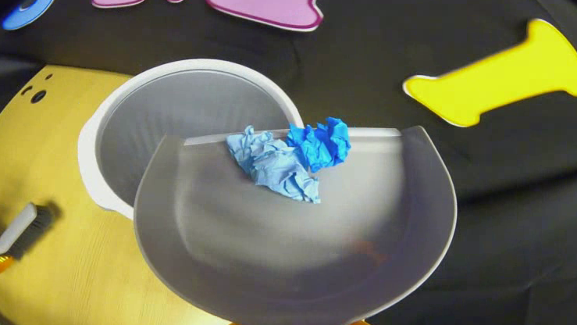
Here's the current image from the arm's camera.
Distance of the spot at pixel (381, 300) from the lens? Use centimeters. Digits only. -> 10.5
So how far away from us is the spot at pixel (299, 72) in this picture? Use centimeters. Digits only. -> 37.4
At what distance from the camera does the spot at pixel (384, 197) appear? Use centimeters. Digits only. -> 16.9
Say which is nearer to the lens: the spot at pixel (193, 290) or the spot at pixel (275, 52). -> spot at pixel (193, 290)
